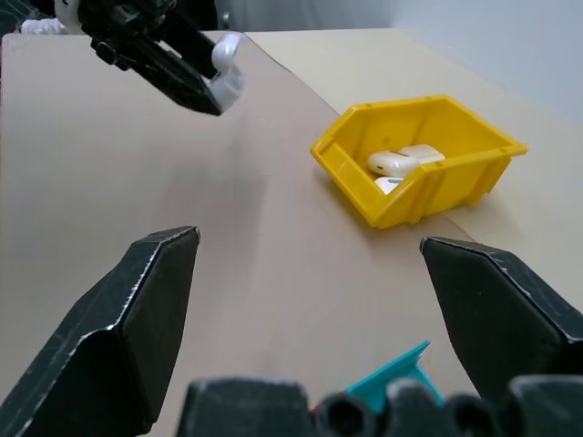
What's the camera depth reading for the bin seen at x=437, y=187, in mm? 316
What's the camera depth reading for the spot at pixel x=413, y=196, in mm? 308
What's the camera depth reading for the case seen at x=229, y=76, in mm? 282
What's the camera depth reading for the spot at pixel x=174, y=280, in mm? 79
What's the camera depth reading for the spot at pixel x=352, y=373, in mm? 228
